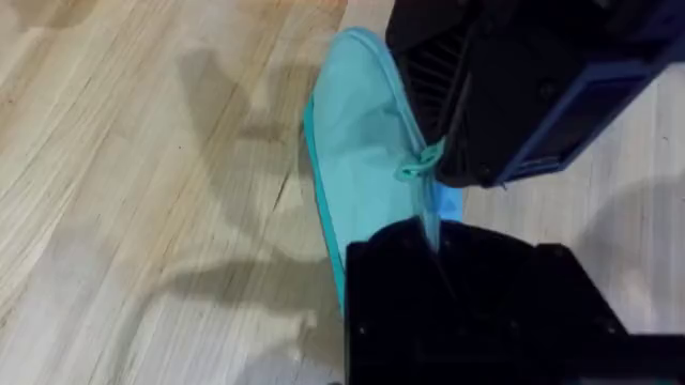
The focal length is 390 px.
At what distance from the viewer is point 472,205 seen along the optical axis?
296 mm

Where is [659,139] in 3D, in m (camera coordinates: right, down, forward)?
(0.270, -0.048, 0.328)

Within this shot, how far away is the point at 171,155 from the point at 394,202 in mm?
176

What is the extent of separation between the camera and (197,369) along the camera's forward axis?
0.812ft

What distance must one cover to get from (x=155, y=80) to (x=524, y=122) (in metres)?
0.287

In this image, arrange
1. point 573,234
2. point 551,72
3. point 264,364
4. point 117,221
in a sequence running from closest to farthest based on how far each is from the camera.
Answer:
point 551,72
point 264,364
point 117,221
point 573,234

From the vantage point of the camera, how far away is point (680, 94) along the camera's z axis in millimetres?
344

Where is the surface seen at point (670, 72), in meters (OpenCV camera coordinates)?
(0.297, -0.111, 0.350)

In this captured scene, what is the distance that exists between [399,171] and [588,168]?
0.649 feet

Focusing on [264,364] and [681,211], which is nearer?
[264,364]

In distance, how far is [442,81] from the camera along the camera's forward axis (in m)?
0.157

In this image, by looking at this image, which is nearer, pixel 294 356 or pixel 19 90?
pixel 294 356

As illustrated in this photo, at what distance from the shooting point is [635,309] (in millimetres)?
282

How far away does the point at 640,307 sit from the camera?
11.11 inches

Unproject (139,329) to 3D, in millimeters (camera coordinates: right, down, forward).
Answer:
(-129, 86, 252)

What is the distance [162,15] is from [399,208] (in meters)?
0.266

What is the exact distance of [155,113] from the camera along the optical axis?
0.981 feet

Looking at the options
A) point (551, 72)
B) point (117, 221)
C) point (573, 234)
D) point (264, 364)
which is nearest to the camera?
point (551, 72)

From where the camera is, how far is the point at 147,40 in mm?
318

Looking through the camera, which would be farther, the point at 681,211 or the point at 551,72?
the point at 681,211

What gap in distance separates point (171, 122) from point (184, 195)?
0.060 m

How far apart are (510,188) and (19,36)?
40.6 cm

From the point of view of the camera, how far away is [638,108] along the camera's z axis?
33.6 cm
